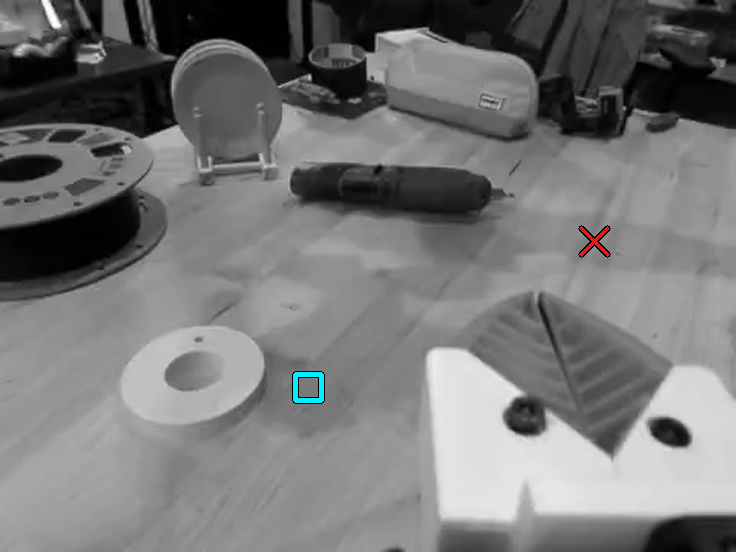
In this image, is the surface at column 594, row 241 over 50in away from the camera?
no

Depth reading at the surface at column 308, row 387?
about 15.0in

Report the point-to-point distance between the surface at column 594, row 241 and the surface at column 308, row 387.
about 12.9in

